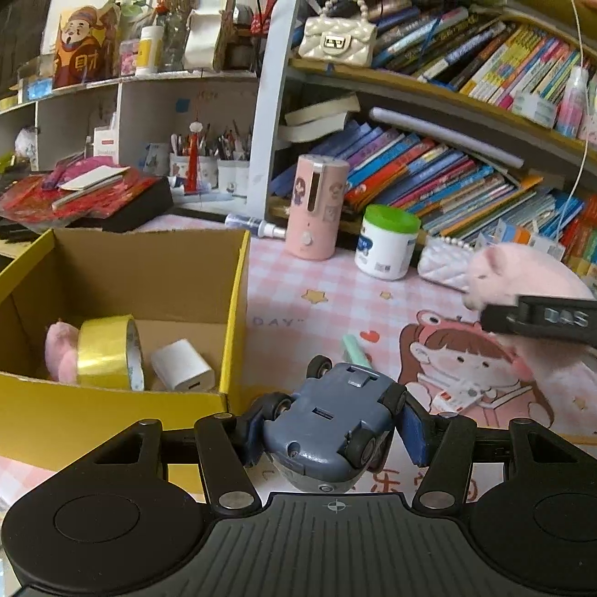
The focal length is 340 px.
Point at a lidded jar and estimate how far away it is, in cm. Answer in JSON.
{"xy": [388, 242], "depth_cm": 51.0}
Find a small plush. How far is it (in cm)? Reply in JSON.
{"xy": [59, 352], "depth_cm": 22.5}
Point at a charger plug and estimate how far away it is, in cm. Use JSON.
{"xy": [182, 371], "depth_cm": 28.2}
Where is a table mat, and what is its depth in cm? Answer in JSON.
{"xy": [337, 294], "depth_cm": 48.6}
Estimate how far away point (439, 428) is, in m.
0.103
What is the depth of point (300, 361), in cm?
36.0
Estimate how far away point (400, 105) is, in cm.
57.3
